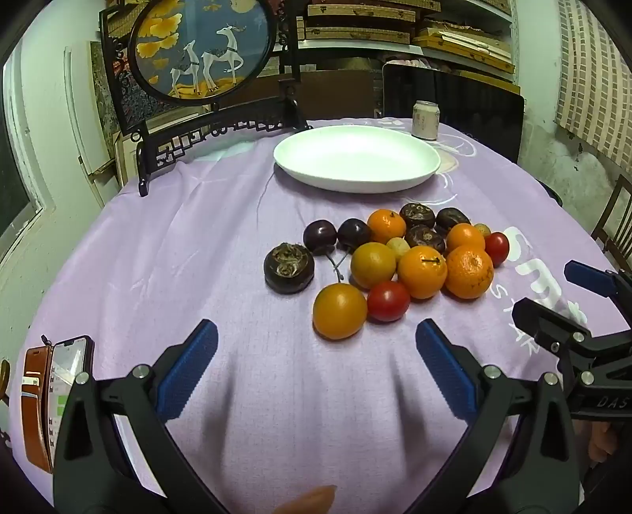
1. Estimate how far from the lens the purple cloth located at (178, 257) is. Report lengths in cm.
Depth: 22.9 cm.
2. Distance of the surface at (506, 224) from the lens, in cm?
Estimated at 23.9 cm.
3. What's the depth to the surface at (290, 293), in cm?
About 19.2 cm.
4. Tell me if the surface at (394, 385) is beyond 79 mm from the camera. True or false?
true
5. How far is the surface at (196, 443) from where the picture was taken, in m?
0.102 m from the camera.
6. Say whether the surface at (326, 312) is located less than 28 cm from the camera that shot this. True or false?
true
